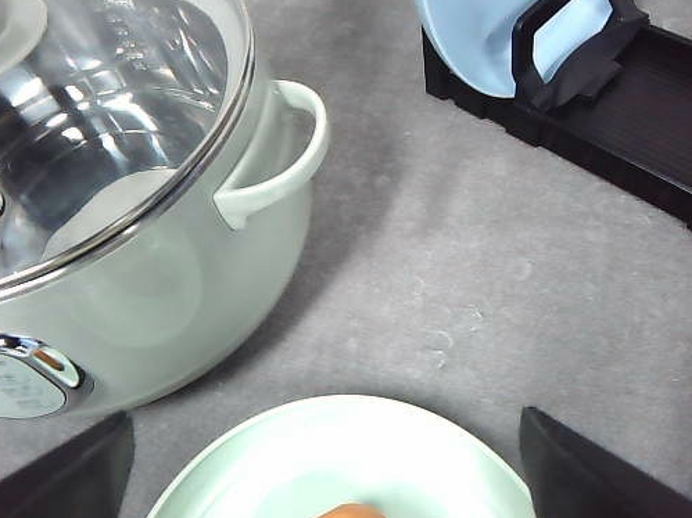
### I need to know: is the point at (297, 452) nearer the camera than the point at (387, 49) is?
yes

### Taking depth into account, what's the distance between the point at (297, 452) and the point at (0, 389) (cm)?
Measured point to point, the point at (297, 452) and the point at (0, 389) are 14.0 centimeters apart.

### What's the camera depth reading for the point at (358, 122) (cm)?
The camera is separated from the point at (358, 122) by 44.7 centimeters.

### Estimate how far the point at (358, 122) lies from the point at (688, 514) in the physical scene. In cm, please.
Measured point to point, the point at (688, 514) and the point at (358, 122) are 38.6 centimeters apart.

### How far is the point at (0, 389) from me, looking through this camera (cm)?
The z-distance from the camera to the point at (0, 389) is 27.3 centimeters.

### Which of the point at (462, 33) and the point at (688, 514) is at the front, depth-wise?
Comparing the point at (462, 33) and the point at (688, 514), the smaller distance from the camera belongs to the point at (688, 514).

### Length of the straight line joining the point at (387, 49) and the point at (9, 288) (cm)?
The 3D distance between the point at (387, 49) and the point at (9, 288) comes to 34.1 centimeters.

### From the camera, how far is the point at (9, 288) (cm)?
The point at (9, 288) sits 23.6 centimeters from the camera.

